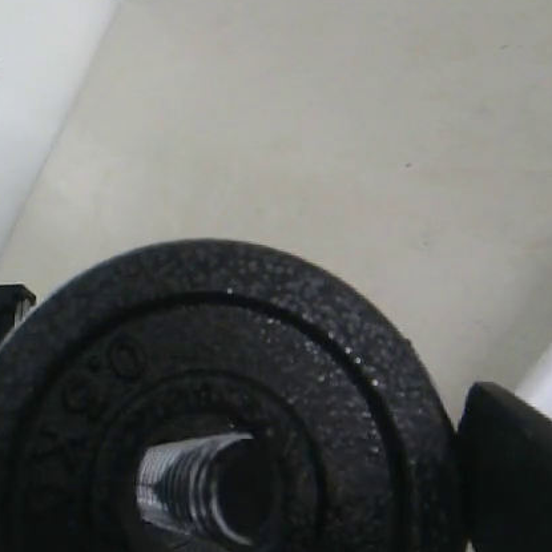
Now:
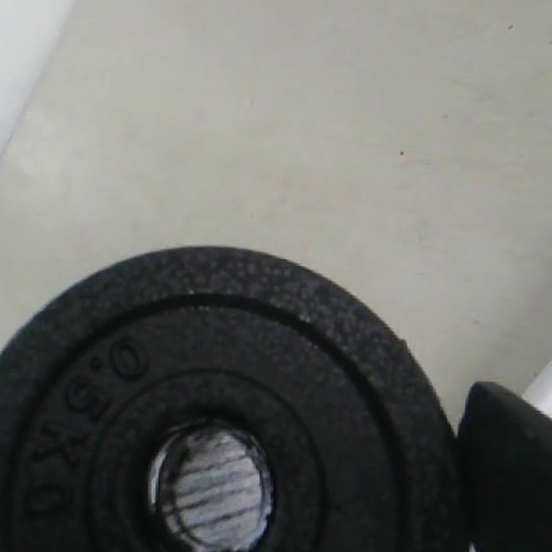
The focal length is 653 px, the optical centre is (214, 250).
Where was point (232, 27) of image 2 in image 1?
[252, 50]
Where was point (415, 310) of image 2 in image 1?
[421, 311]
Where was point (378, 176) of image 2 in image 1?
[387, 187]
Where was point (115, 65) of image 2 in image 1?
[143, 89]
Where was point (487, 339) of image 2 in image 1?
[486, 336]
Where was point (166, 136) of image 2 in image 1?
[191, 154]
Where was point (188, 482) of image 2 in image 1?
moved
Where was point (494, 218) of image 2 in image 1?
[492, 223]
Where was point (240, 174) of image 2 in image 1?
[259, 189]
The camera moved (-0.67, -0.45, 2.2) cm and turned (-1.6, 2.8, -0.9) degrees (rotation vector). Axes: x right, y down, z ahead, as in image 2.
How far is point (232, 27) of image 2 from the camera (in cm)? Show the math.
Same point in image 1: (252, 50)
Lens distortion: small
Corrected for the turn = (252, 50) rotated by (1.6, -2.8, 0.9) degrees = (224, 31)
Disparity in x = 224 - 232 = -8 px, too small to triangulate
Depth ≈ 49.9 cm
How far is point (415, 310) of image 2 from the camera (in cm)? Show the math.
Same point in image 1: (421, 311)
Lens distortion: small
Corrected for the turn = (421, 311) rotated by (1.6, -2.8, 0.9) degrees = (385, 295)
Disparity in x = 385 - 415 = -30 px
Pixels from centre = 385 - 214 = 171 px
Depth = (focal length * move right - pixels from centre * move ahead) / disparity = (653 * (-0.67) - 171 * 2.2) / (-30) = (-437.51 - 376.2) / (-30) = -813.71 / (-30) = 27.1 cm
